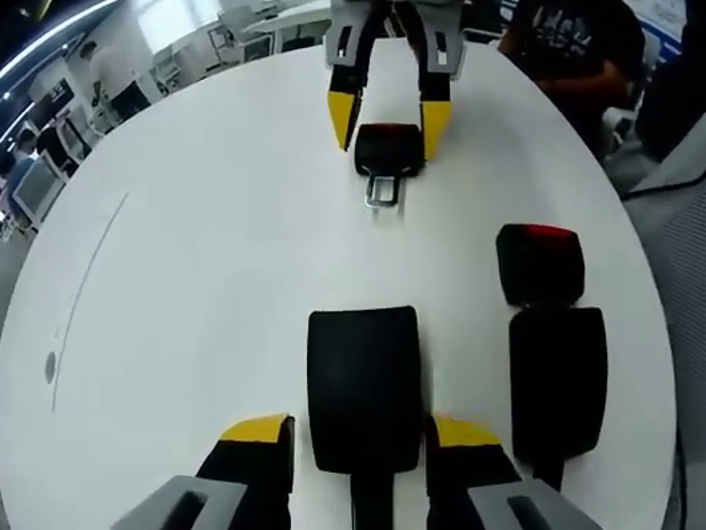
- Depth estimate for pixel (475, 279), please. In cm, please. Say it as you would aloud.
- sixteen centimetres
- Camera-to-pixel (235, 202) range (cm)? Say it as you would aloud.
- twenty-two centimetres
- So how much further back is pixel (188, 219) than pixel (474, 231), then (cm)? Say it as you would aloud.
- five centimetres
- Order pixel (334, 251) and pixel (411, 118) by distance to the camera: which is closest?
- pixel (334, 251)
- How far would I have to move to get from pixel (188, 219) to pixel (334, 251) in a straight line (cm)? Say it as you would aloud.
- fourteen centimetres
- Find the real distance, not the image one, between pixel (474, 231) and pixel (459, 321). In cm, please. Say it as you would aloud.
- six centimetres
